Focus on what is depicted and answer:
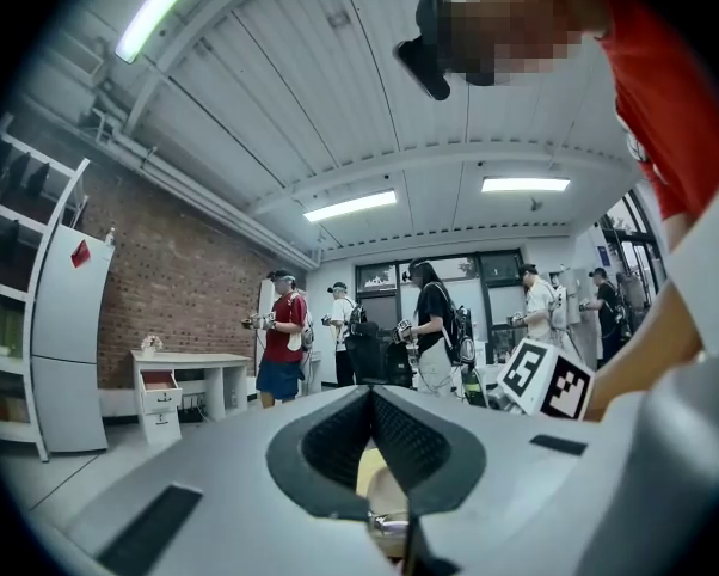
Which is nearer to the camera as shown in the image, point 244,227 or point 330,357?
point 244,227

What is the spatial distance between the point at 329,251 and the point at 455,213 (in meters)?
2.67

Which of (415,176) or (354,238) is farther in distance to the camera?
(354,238)

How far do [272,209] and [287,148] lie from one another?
46.16 inches

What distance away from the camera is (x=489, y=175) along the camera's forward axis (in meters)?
1.81

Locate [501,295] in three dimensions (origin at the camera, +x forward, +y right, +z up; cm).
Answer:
(294.6, 274.0, -13.4)

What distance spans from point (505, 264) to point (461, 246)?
104.1 cm

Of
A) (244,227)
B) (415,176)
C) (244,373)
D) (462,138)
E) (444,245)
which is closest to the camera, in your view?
(462,138)

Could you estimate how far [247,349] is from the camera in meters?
2.44

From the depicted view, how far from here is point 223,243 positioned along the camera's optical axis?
7.405ft

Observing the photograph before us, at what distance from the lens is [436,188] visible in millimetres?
2186

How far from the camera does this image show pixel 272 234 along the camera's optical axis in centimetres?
267.8

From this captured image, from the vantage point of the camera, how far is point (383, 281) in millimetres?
3840

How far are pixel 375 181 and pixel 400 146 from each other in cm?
57.6

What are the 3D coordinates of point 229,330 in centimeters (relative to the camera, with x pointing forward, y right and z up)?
(221.8, -184.3, -58.9)

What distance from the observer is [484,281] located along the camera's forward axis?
3099 mm

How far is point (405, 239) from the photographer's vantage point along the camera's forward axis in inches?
136.64

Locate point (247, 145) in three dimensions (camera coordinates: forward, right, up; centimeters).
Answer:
(150.4, -122.3, 156.6)

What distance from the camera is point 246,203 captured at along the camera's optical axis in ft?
7.91

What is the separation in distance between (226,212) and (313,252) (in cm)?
213.5

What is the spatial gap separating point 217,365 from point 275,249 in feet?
7.15

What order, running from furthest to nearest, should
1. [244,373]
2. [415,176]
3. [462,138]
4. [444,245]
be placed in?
[444,245] > [415,176] > [244,373] > [462,138]

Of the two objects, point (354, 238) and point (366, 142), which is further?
point (354, 238)
